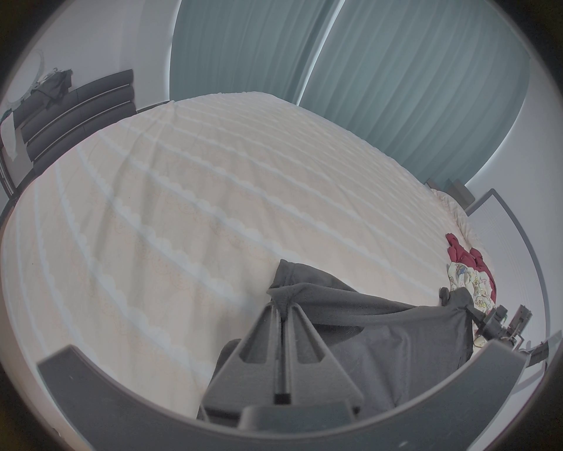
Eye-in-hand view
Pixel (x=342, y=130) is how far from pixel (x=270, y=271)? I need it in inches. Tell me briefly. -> The distance separating pixel (x=270, y=271) and pixel (x=342, y=130) is roughly 37.2 in.
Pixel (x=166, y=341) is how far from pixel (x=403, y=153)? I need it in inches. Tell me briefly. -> The distance separating pixel (x=403, y=153) and pixel (x=166, y=341) is roughly 65.8 in.
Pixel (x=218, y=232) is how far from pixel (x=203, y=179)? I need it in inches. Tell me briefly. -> The distance separating pixel (x=203, y=179) and pixel (x=218, y=232) is roughly 4.1 in.
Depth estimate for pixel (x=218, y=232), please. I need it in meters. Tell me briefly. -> Relative to the camera, pixel (x=218, y=232) sits at a depth of 0.179 m.
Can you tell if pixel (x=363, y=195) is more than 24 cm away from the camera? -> yes
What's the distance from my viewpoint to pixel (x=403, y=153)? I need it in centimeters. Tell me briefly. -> From the viewpoint of this photo, pixel (x=403, y=153) is 102.2 cm away.
